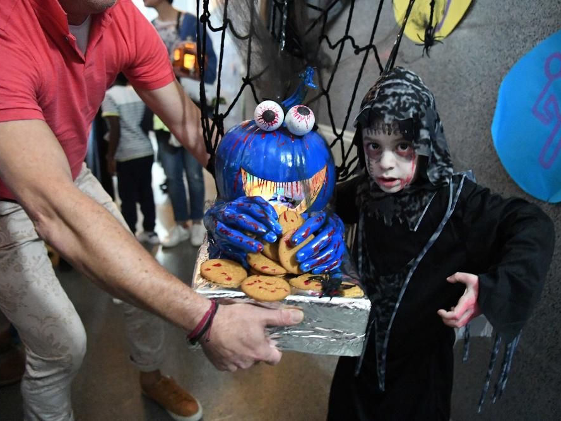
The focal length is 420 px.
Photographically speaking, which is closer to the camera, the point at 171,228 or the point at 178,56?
the point at 178,56

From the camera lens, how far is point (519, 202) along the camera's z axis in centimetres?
79

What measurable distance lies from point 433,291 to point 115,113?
1.72 metres

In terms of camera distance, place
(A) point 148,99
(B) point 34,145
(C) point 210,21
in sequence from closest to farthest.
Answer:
(B) point 34,145 → (C) point 210,21 → (A) point 148,99

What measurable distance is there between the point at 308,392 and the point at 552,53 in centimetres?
124

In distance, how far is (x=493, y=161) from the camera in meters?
1.10

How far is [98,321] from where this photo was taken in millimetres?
1784

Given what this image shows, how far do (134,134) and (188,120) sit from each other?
1084 millimetres

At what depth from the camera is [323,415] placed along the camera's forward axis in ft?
4.56

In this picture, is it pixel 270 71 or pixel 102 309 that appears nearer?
pixel 270 71

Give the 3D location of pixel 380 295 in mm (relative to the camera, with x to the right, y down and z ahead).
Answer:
(217, 184, 903)

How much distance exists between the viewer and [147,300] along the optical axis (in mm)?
703

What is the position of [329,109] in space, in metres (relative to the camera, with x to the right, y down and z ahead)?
(0.11, -0.22, 0.91)

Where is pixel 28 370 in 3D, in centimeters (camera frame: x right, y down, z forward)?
(-60, 38, 102)

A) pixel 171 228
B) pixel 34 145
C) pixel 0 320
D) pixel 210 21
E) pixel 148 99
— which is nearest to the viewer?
pixel 34 145

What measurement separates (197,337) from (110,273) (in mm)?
179

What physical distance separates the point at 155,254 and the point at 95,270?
168 centimetres

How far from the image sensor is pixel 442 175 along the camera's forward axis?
2.56ft

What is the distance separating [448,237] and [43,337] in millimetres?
914

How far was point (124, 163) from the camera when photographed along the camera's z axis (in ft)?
7.10

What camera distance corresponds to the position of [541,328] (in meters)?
1.06

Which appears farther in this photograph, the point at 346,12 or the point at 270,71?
the point at 346,12

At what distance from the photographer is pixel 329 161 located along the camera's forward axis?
0.86m
